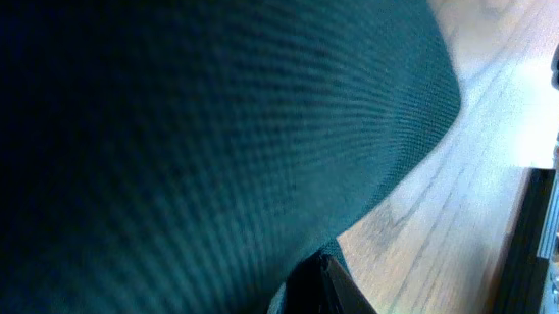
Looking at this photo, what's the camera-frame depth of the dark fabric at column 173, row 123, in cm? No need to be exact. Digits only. 7
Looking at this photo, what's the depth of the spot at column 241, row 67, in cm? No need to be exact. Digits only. 8
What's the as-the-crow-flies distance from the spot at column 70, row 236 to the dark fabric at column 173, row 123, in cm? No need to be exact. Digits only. 3
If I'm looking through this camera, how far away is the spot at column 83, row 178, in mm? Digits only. 59
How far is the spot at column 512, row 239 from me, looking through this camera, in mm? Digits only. 277
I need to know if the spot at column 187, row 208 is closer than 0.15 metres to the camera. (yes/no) yes
